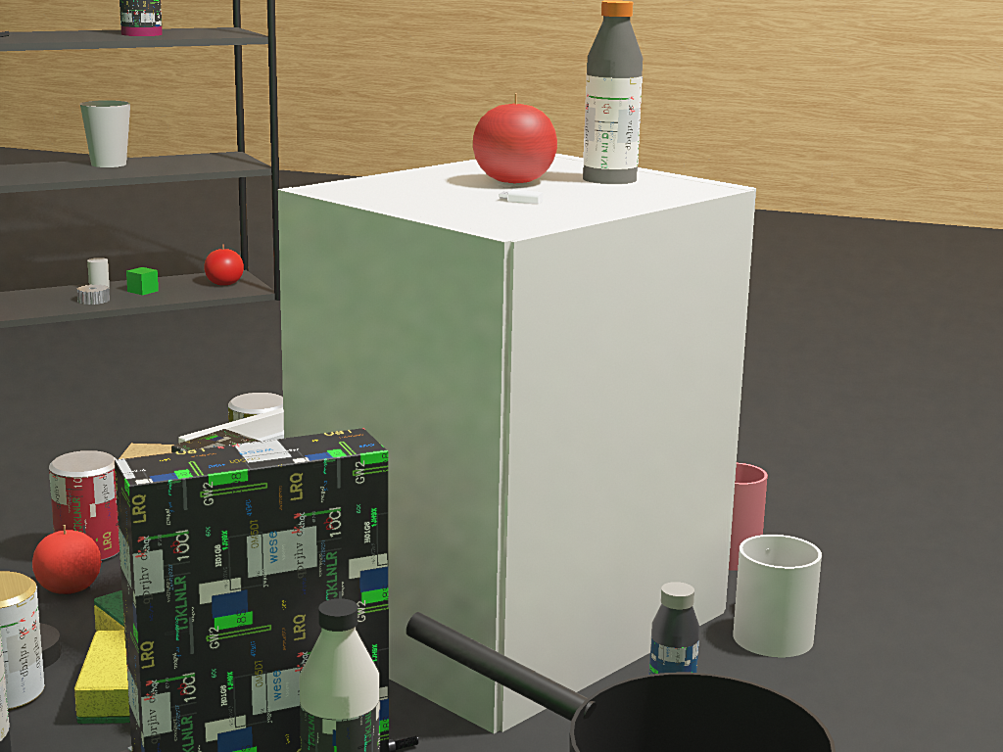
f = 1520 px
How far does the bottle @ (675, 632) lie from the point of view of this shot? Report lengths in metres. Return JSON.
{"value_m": 1.38}
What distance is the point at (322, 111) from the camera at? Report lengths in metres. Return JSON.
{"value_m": 3.95}
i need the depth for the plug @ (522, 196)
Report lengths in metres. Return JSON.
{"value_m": 1.38}
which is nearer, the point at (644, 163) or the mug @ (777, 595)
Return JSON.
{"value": "mug @ (777, 595)"}
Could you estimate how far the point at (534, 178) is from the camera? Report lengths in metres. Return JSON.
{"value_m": 1.46}
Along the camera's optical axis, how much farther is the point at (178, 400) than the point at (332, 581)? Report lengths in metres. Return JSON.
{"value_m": 1.02}
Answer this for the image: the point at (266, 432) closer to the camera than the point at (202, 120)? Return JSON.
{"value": true}
